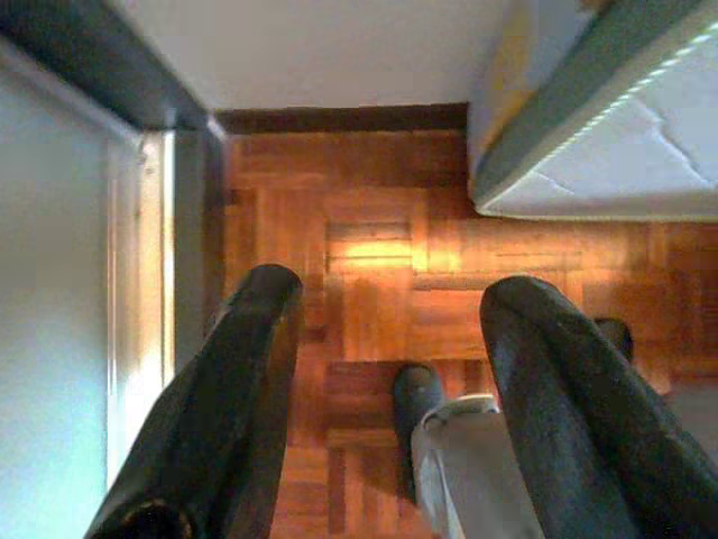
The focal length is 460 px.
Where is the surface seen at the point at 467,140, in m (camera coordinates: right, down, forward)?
(0.151, -0.188, 0.639)

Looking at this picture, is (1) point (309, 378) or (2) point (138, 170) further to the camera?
(1) point (309, 378)

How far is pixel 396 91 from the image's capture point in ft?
1.82

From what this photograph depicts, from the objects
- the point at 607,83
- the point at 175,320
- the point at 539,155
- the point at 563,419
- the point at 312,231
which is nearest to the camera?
the point at 563,419

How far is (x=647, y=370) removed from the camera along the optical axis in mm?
660

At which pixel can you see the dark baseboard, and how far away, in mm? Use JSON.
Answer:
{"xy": [337, 117], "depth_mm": 623}

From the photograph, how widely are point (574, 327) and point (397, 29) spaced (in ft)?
1.40

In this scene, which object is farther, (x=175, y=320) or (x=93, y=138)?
(x=175, y=320)

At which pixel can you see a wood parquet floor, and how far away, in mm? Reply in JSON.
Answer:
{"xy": [371, 281], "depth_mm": 678}

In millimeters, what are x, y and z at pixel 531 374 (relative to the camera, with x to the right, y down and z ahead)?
(30, 17, 78)

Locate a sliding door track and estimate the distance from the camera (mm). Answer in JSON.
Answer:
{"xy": [157, 270], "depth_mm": 572}

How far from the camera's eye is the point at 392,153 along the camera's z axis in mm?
682

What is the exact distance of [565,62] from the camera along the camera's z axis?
0.29m

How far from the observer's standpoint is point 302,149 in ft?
2.26

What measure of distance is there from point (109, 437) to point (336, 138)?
19.27 inches

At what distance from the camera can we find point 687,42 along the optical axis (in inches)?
8.35

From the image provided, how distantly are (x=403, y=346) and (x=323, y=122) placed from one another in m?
0.34

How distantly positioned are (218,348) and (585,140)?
0.32m

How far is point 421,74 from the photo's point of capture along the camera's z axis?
514mm

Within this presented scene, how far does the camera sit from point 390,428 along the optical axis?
26.22 inches
